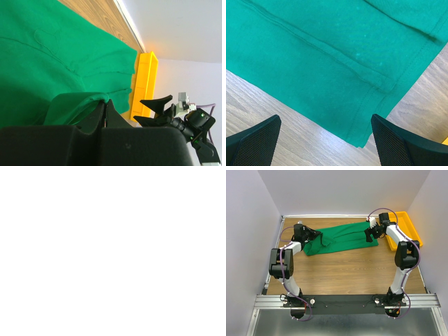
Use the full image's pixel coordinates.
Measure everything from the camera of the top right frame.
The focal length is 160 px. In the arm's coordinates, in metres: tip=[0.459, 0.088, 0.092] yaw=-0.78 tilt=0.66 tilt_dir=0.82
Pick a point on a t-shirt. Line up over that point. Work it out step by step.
T-shirt: at (334, 60)
Going straight down, the gripper lands at: (327, 102)
Offset right in the image: about 0.009 m
Offset up in the image: about 0.054 m
Image right, in the arm's axes = (cos(yaw), sin(yaw)) = (cos(-0.78), sin(-0.78)) = (0.711, -0.703)
Image up, in the arm's axes = (-sin(yaw), cos(yaw)) = (0.703, 0.711)
Move = offset right * image right + offset up * image up = 0.009 * (0.711, -0.703) + 0.054 * (0.703, 0.711) = (0.044, 0.032) m
Target = tip + move = (0.459, 0.088) + (0.044, 0.032) = (0.503, 0.120) m
Distance to move = sqrt(0.044^2 + 0.032^2) = 0.054 m
Lined up already (within 0.02 m)? 0.054 >= 0.02, so no
